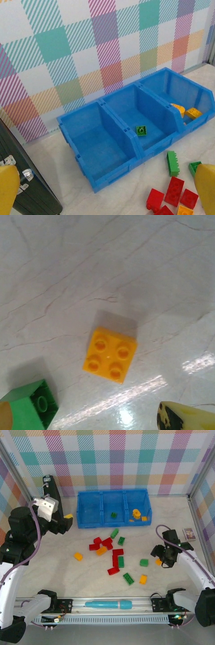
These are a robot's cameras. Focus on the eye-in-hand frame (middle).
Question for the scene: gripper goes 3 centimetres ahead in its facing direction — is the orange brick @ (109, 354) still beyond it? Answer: Yep
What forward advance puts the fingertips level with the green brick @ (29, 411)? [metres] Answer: 0.042 metres
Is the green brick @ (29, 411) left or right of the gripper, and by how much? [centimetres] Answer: Left by 4.1 centimetres
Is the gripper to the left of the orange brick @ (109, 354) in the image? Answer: Yep
